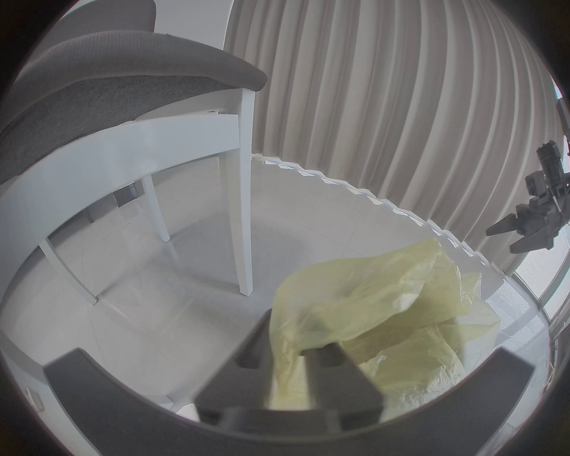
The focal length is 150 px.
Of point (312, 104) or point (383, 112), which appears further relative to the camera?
point (312, 104)

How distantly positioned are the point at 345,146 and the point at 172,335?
1.375 metres

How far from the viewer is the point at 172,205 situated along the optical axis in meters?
0.662

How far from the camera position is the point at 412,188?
88.0cm

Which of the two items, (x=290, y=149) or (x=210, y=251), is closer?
(x=210, y=251)

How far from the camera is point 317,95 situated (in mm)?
926

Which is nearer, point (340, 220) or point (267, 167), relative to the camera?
point (340, 220)

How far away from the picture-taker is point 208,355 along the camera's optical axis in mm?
253

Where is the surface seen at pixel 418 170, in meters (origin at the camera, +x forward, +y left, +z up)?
(0.795, -0.896, 0.398)

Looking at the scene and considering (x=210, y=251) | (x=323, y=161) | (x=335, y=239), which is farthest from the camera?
(x=323, y=161)

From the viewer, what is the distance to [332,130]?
1031mm

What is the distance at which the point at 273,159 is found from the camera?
145.3 centimetres

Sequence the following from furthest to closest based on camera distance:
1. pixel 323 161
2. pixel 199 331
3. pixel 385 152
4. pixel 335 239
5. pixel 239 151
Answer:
pixel 323 161 > pixel 385 152 > pixel 335 239 > pixel 199 331 > pixel 239 151

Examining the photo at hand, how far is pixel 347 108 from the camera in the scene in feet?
2.854

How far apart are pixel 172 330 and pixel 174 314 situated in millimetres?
41

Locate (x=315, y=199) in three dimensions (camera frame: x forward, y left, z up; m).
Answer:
(0.897, -0.181, 0.174)

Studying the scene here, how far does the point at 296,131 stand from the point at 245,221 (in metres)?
1.272

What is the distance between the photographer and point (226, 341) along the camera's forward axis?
28.6cm

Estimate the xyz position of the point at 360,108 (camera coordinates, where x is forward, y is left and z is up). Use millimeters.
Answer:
(859, -542, 872)

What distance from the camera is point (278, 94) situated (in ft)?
3.538

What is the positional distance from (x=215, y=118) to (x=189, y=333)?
41.3 centimetres

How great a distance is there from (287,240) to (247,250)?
30.6cm

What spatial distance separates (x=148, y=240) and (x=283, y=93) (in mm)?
1461
